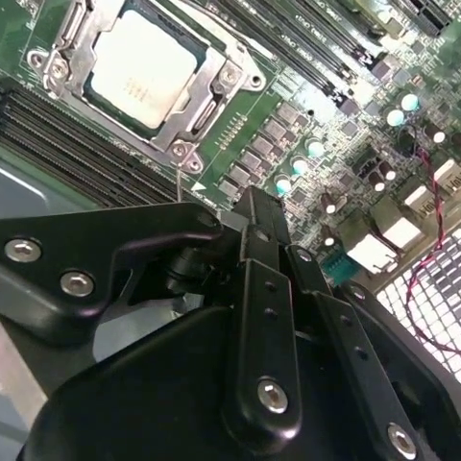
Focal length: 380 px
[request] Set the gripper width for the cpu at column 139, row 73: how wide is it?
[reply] 4.3cm.
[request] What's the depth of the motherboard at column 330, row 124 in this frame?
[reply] 20.0cm.
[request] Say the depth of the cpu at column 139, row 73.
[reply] 18.4cm.
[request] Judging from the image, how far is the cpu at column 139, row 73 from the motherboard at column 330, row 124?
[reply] 10.0cm.
